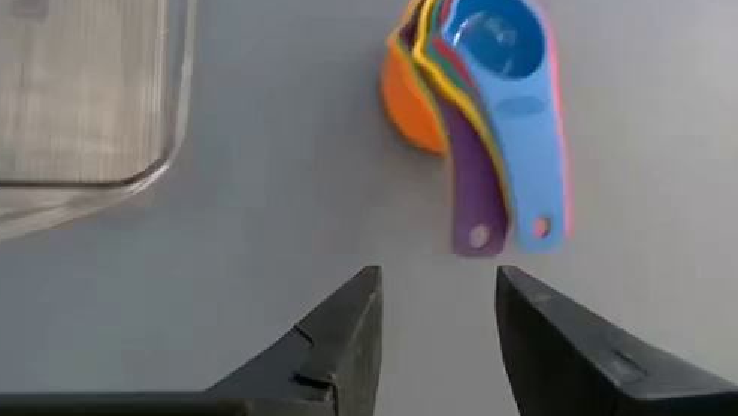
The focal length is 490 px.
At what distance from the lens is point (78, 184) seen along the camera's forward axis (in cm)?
22.2

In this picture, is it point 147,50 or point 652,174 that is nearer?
point 147,50

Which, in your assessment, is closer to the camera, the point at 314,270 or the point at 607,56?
the point at 314,270

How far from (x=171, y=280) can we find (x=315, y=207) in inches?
2.88

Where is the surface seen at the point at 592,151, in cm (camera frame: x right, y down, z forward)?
(13.9, -3.5, 29.3)

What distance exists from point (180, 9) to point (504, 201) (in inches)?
7.18

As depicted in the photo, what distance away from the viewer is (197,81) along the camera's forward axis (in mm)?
242

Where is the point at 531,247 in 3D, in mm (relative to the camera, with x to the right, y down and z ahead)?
(74, 18, 218)

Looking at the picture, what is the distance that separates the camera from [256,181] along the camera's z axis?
0.789 feet

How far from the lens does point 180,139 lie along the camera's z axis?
0.236m

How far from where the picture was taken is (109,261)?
220mm

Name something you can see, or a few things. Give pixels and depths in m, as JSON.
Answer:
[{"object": "basket", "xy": [51, 65], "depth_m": 0.228}]

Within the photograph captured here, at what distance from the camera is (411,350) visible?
0.244 meters

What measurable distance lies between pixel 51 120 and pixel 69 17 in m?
0.050

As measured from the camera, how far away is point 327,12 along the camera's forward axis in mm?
267

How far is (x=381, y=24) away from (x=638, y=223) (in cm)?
19.7

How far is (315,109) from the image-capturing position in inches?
10.04
